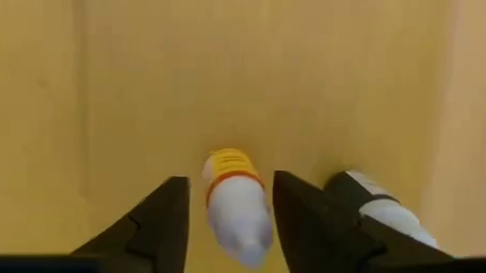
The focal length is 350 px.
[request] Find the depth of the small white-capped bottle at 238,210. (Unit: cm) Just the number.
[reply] 9.1
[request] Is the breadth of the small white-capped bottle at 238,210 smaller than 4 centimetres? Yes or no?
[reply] yes
